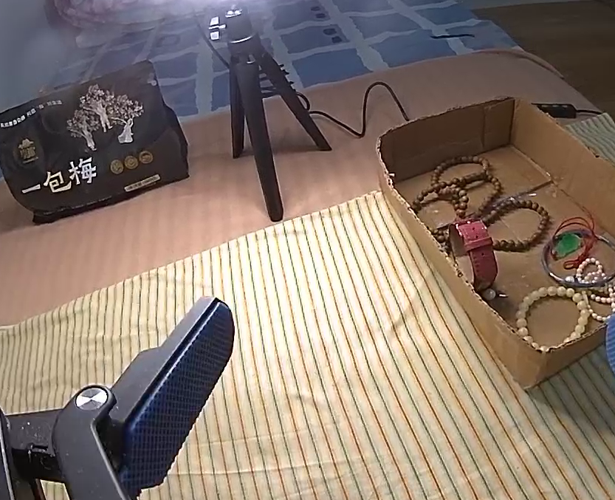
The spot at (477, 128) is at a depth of 43.7 centimetres.
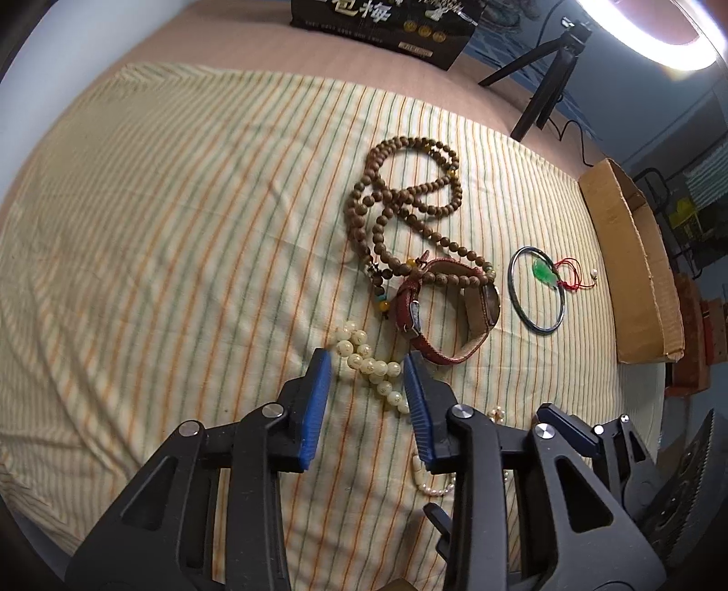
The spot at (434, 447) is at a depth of 6.6 centimetres.
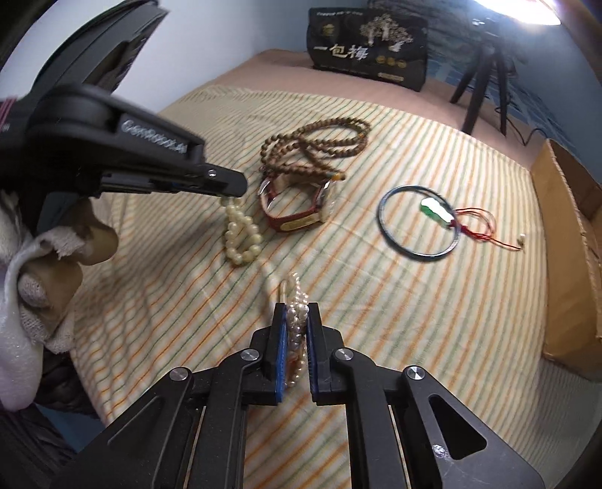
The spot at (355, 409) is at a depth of 5.2 centimetres.
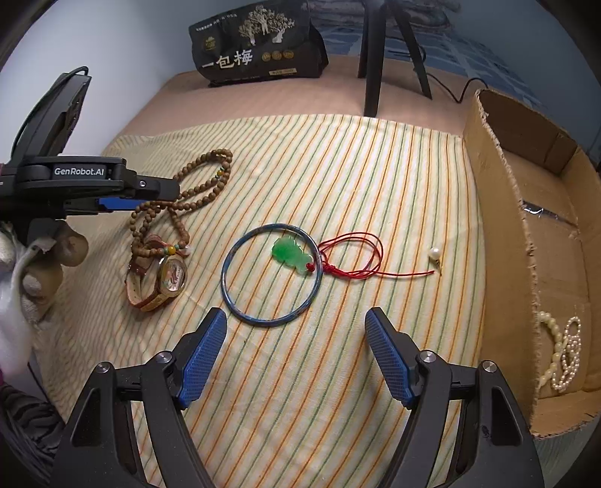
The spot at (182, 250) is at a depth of 17.0 centimetres.
